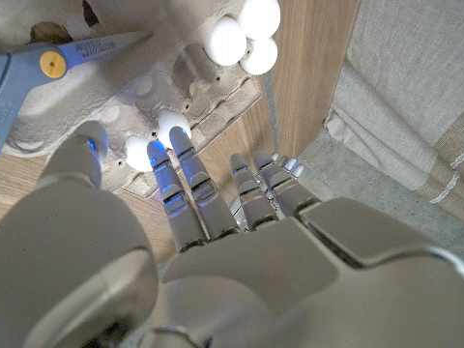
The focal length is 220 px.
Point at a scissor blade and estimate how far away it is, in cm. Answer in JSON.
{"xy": [86, 49], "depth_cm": 16.7}
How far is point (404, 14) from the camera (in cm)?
40.0
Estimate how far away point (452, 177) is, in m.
0.567
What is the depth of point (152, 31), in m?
0.204
